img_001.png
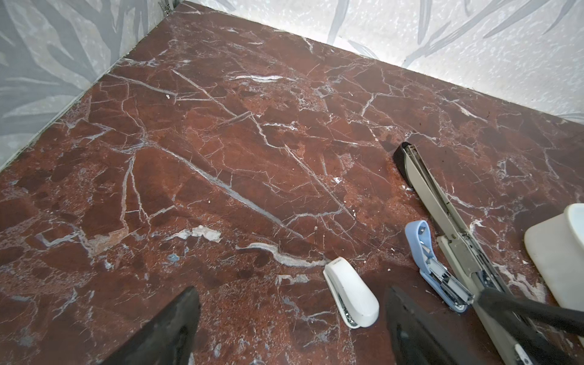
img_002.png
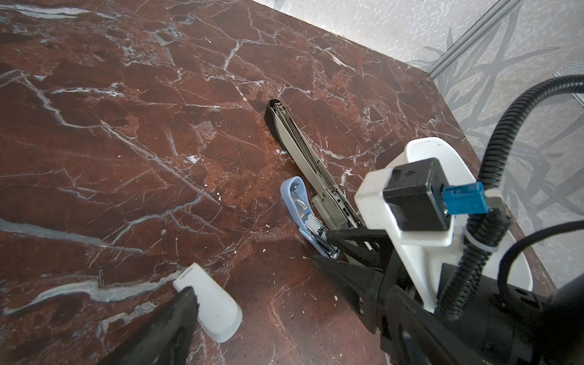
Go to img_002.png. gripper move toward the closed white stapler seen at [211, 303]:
2.3 inches to the left / 2.3 inches down / 1.5 inches forward.
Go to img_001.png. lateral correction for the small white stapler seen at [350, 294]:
Right.
